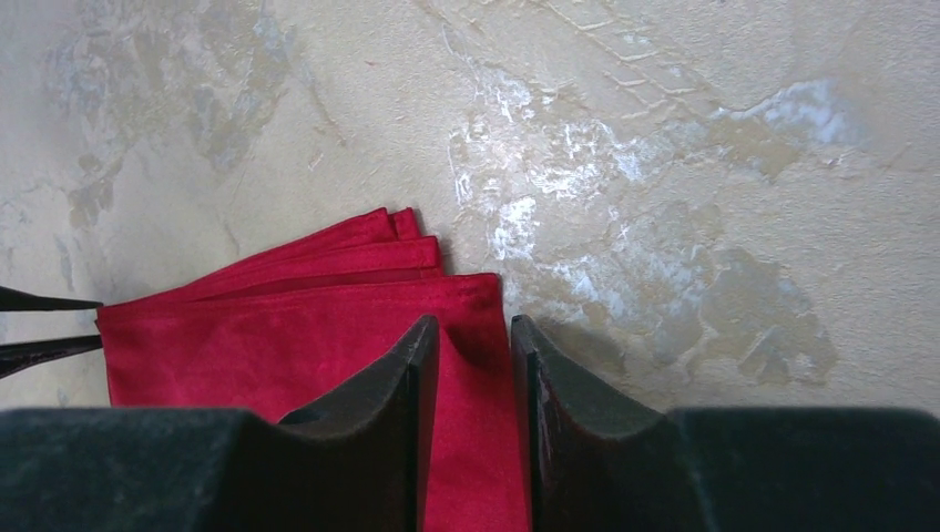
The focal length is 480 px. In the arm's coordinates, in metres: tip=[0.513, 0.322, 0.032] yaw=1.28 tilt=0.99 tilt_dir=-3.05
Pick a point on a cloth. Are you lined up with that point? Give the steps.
Cloth: pixel (253, 338)
Where the gripper would land, going straight down: (487, 320)
Error right in the picture ≈ -0.117 m
Error up in the picture ≈ -0.013 m
Picture right, in the arm's axes = (cos(yaw), sin(yaw)) = (cos(1.28), sin(1.28)) = (0.287, 0.958)
Picture up, in the arm's axes = (-sin(yaw), cos(yaw)) = (-0.958, 0.287)
Move = error right × picture right + error up × picture up = -0.117 × (0.287, 0.958) + (-0.013) × (-0.958, 0.287) = (-0.021, -0.116) m
New position = tip + move = (0.513, 0.322) + (-0.021, -0.116) = (0.492, 0.206) m
Length of the move = √((-0.021)² + (-0.116)²) = 0.118 m
Lined up (within 0.02 m)? 0.118 ≥ 0.02, so no
